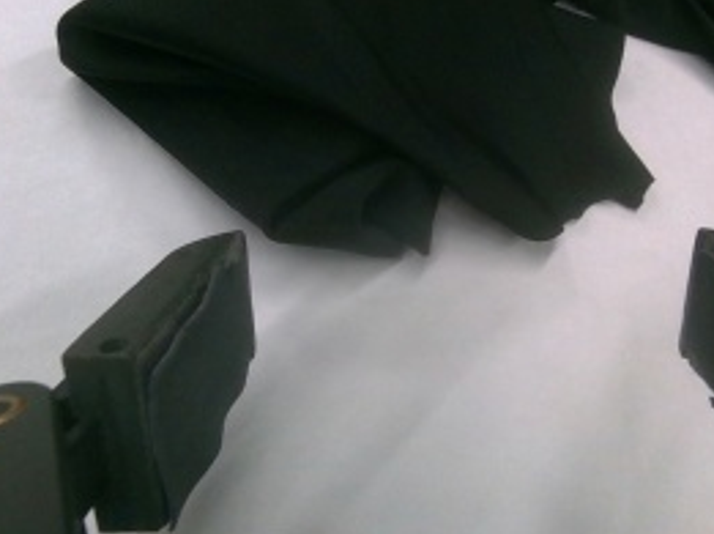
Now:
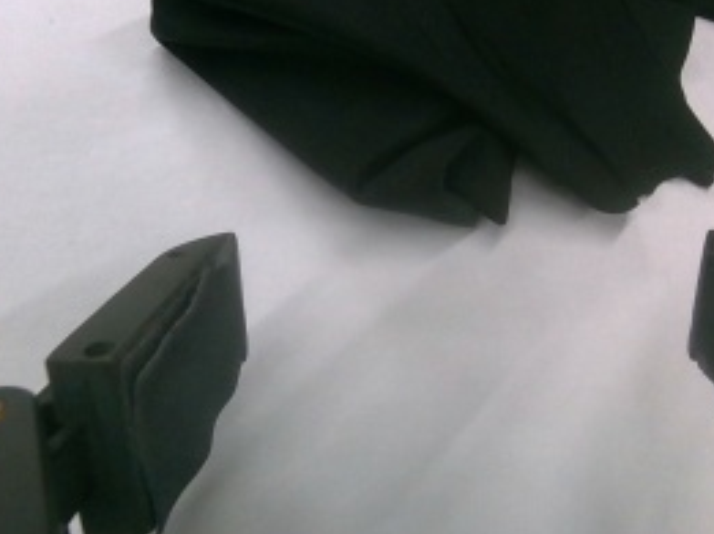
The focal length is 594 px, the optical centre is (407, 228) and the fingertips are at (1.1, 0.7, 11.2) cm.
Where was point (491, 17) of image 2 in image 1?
[412, 47]
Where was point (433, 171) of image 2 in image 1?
[352, 205]
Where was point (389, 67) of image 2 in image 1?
[308, 99]
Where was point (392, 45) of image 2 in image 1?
[309, 77]
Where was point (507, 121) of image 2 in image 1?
[427, 154]
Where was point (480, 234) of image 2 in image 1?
[404, 265]
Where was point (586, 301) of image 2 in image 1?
[513, 329]
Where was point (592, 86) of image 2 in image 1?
[517, 113]
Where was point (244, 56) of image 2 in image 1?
[160, 88]
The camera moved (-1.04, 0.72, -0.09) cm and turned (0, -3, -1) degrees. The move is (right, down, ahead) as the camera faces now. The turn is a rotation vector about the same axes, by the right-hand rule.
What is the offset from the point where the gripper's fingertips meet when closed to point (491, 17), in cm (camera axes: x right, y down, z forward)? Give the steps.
In image 1: (412, 47)
Lens distortion: small
With the camera's turn undone = (412, 47) rotated by (0, 3, 1) degrees = (446, 47)
Parallax in x = 446 − 491 = -45 px
Pixels from centre = 446 − 407 = 39 px
Depth = (focal length × move right − pixels from centre × move ahead) ÷ parallax = (594 × (-1.04) − 39 × (-0.09)) ÷ (-45) = (-617.76 − (-3.51)) ÷ (-45) = -614.25 ÷ (-45) = 13.7 cm
Right of the camera = (x − centre x) × depth ÷ focal length = (491 − 407) × 13.7 ÷ 594 = 1.9 cm
Down from the camera = (y − centre y) × depth ÷ focal length = (17 − 228) × 13.7 ÷ 594 = -4.9 cm
Offset = (right, down, depth) − fingertips = (1.9, -4.9, 13.7) − (1.1, 0.7, 11.2) = (0.8, -5.6, 2.5) cm
Between the fingers? no
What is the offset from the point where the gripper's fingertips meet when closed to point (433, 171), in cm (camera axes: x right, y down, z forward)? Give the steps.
In image 1: (352, 205)
Lens distortion: small
With the camera's turn undone = (352, 205) rotated by (0, 3, 1) degrees = (384, 204)
Parallax in x = 384 − 433 = -49 px
Pixels from centre = 384 − 407 = -23 px
Depth = (focal length × move right − pixels from centre × move ahead) ÷ parallax = (594 × (-1.04) − (-23) × (-0.09)) ÷ (-49) = (-617.76 − 2.07) ÷ (-49) = -619.83 ÷ (-49) = 12.6 cm
Right of the camera = (x − centre x) × depth ÷ focal length = (433 − 407) × 12.6 ÷ 594 = 0.6 cm
Down from the camera = (y − centre y) × depth ÷ focal length = (171 − 228) × 12.6 ÷ 594 = -1.2 cm
Offset = (right, down, depth) − fingertips = (0.6, -1.2, 12.6) − (1.1, 0.7, 11.2) = (-0.5, -1.9, 1.4) cm
Between the fingers? no
